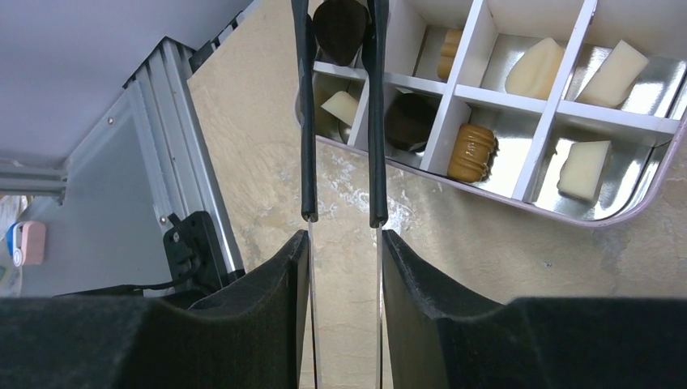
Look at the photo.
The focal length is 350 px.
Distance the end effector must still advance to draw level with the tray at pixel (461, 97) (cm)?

Around 6.4 cm to go.

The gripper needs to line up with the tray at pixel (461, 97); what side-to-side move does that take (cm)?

That's 5.6 cm right.

